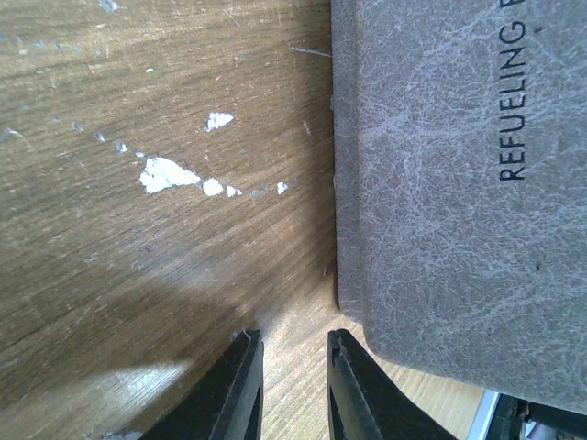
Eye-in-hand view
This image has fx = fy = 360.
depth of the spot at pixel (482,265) ~8 cm.
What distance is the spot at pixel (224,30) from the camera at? ~8 cm.
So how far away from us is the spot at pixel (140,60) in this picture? ~7 cm.
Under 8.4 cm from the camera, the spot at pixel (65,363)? Yes.
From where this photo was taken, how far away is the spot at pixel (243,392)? ~7 cm.
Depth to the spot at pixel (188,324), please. ~8 cm.
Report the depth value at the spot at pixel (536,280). ~7 cm.
